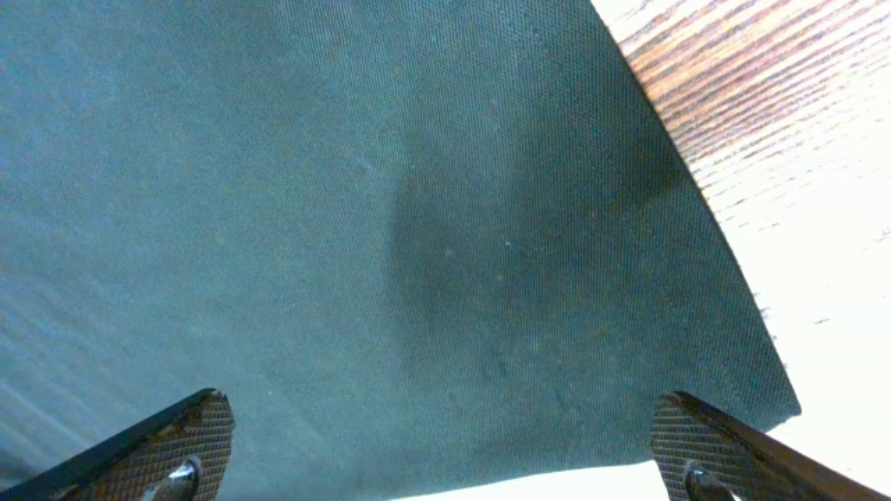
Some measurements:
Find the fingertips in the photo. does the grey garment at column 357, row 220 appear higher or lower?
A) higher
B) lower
A) higher
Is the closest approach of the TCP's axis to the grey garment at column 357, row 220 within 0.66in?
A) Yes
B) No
B) No
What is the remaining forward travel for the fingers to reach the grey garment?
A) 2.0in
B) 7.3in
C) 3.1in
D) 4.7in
C) 3.1in
